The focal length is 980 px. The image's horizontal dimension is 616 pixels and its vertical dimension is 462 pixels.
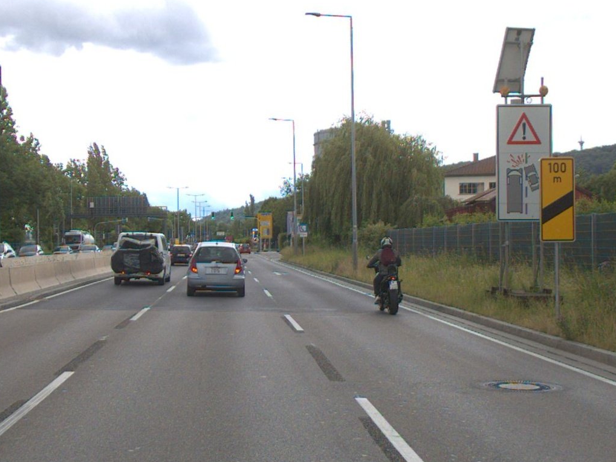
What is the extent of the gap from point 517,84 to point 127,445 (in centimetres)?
1737

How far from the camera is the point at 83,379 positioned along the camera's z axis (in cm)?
1108

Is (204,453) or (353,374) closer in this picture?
(204,453)

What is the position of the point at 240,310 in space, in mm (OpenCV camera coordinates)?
(-1598, 1792, 23088)

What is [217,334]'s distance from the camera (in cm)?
1682

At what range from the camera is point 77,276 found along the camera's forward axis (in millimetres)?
37309

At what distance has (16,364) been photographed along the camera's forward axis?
40.7 feet

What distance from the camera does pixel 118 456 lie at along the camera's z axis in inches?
279

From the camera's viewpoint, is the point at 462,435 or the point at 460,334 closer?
the point at 462,435

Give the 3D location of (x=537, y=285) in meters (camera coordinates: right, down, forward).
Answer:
(5.22, 1.18, 22.55)

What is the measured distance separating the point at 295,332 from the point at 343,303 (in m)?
9.34

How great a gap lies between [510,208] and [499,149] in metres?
1.29

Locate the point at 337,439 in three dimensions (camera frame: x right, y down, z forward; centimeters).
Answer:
(24, 159, 784)

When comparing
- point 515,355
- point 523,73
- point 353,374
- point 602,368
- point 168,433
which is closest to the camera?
point 168,433

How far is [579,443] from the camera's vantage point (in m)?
7.85

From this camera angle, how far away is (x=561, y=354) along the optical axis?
1450 centimetres

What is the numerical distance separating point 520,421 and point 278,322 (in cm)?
1087

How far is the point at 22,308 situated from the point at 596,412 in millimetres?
16296

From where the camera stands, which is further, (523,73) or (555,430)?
(523,73)

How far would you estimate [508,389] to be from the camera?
1084cm

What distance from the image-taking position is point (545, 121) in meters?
22.2

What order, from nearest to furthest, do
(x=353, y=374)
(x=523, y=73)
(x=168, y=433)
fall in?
1. (x=168, y=433)
2. (x=353, y=374)
3. (x=523, y=73)

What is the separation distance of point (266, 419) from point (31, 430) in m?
2.04
